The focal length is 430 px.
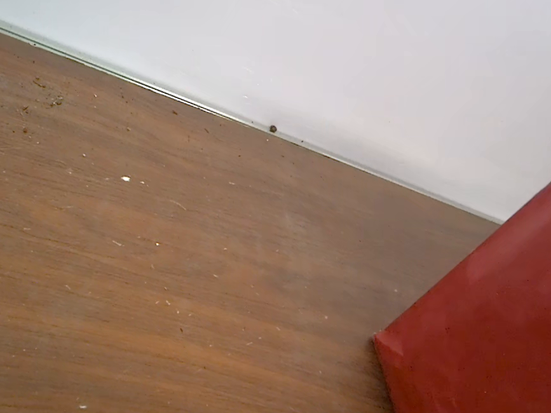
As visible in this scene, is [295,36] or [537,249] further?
[295,36]

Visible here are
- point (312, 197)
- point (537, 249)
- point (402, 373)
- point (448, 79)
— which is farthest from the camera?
point (448, 79)

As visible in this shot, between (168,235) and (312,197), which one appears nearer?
(168,235)

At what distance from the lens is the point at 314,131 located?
52.2 centimetres

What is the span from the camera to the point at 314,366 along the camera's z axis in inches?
10.59

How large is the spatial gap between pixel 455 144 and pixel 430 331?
13.55 inches

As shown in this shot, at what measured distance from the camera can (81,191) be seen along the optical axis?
290mm

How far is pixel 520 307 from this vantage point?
216mm

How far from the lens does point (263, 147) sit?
441mm

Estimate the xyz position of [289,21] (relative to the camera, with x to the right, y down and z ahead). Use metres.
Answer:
(0.009, -0.160, 0.451)

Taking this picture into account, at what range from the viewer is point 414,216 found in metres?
0.473

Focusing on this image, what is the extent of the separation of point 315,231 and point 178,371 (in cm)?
19.0

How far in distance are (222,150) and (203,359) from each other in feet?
0.697

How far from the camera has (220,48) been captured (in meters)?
0.455

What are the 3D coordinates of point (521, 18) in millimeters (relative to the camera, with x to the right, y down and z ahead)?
(231, -161, 485)

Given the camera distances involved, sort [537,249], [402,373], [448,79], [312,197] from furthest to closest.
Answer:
[448,79], [312,197], [402,373], [537,249]

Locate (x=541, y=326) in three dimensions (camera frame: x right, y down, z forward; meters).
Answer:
(0.118, 0.052, 0.203)

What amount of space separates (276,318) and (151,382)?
0.101 m

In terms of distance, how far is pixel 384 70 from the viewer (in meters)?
0.493

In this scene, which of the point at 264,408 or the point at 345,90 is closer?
the point at 264,408

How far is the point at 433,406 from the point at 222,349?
124 mm

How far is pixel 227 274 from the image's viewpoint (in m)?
0.295

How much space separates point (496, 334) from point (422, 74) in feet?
1.107
